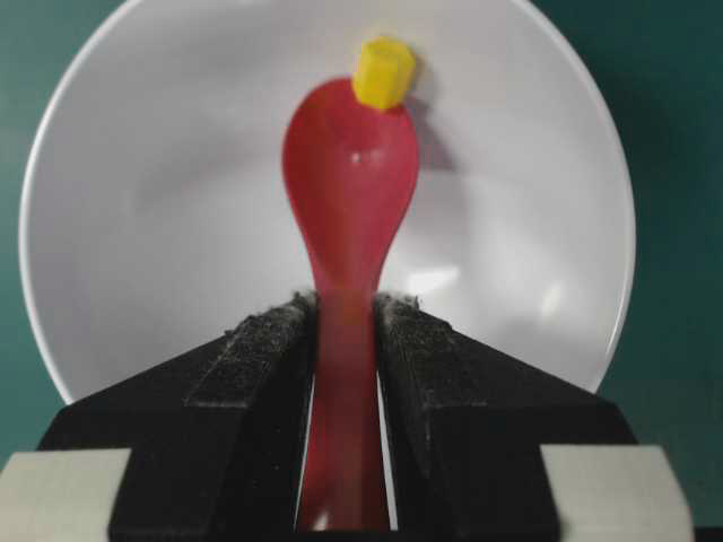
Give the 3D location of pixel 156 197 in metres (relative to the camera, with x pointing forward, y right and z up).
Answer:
(0.219, -0.060, 0.025)

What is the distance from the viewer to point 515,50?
7.44 inches

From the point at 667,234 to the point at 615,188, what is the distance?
0.075m

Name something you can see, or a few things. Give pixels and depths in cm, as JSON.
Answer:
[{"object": "bowl", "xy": [171, 226], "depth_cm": 22.5}, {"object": "spoon", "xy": [351, 192], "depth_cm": 18.0}, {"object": "block", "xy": [384, 73], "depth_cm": 19.2}]

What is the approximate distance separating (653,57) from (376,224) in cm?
12.9

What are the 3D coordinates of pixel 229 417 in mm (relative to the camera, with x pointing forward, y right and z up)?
(83, -14, -15)

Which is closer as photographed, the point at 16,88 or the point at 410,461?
the point at 410,461

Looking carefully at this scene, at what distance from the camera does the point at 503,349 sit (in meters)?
0.211

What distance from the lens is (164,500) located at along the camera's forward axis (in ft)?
0.250

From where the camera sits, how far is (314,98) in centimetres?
19.8

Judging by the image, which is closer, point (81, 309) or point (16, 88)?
point (81, 309)

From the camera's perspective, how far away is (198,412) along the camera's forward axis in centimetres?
8.3

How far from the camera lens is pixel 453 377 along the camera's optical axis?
9.5cm

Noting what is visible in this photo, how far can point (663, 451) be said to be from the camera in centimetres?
24.1

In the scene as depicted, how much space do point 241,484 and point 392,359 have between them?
3.6 centimetres

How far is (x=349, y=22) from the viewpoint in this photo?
0.207m

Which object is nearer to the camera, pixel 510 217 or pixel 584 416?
pixel 584 416
